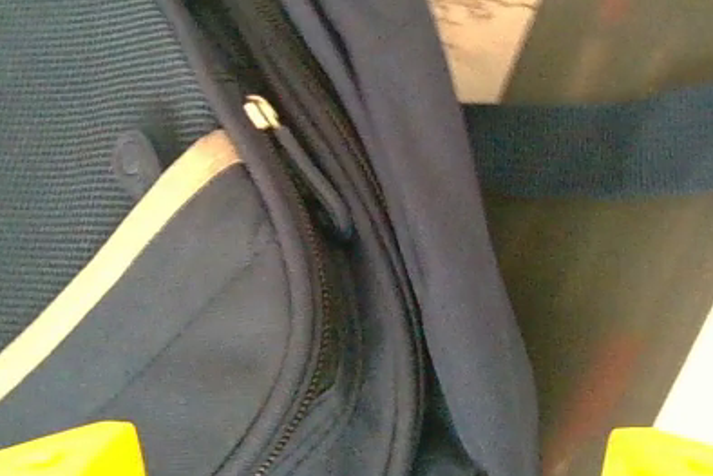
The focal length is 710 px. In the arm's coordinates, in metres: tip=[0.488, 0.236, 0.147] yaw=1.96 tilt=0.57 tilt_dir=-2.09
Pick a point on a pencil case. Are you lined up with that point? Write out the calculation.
Pencil case: pixel (677, 0)
Going straight down, the gripper lands at: (530, 295)
Offset right in the image ≈ 0.039 m
Offset up in the image ≈ 0.082 m
Image right, in the arm's axes = (cos(yaw), sin(yaw)) = (cos(1.96), sin(1.96)) = (-0.379, 0.925)
Image up, in the arm's axes = (-sin(yaw), cos(yaw)) = (-0.925, -0.379)
Move = offset right × image right + offset up × image up = 0.039 × (-0.379, 0.925) + 0.082 × (-0.925, -0.379) = (-0.091, 0.005) m
Target = tip + move = (0.488, 0.236) + (-0.091, 0.005) = (0.397, 0.241) m
Distance to move = √((-0.091)² + 0.005²) = 0.091 m
Lined up (within 0.02 m)? 0.091 ≥ 0.02, so no
